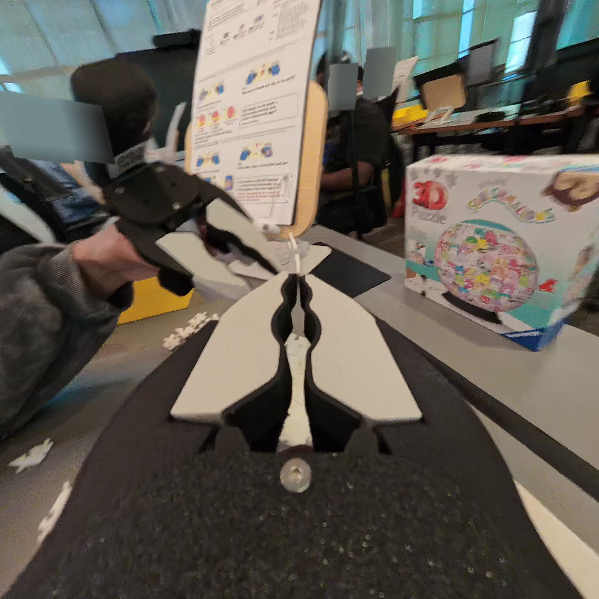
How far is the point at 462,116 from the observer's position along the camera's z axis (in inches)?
84.98

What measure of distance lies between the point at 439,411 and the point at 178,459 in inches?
2.47

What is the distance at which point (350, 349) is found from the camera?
0.083 meters

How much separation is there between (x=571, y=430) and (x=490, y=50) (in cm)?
337.0

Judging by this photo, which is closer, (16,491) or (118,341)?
(16,491)

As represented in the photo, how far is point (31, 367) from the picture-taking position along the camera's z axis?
270 mm

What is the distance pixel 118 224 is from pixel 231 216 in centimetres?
8.8

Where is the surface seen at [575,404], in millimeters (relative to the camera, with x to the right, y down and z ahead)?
(260, 98, 241)

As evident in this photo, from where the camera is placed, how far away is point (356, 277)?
493 mm

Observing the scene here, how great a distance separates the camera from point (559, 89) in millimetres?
2010

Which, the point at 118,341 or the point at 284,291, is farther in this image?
the point at 118,341

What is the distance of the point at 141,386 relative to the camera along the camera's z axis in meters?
0.070

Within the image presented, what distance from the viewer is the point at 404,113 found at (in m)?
2.409

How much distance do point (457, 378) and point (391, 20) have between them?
22.151ft

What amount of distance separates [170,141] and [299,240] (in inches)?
81.99

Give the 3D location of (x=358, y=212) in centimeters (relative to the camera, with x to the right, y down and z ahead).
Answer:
(24.7, -36.6, 106.1)

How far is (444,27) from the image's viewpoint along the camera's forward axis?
4939 millimetres

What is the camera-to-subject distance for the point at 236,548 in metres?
0.041

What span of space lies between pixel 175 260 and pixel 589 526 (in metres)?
0.354

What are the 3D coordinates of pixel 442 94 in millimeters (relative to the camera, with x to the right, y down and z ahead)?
(1166, -1672, 2068)

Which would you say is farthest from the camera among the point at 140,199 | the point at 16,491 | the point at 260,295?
the point at 16,491

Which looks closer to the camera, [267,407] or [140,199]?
[267,407]

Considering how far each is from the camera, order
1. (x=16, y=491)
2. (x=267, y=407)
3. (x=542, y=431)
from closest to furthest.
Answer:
1. (x=267, y=407)
2. (x=542, y=431)
3. (x=16, y=491)
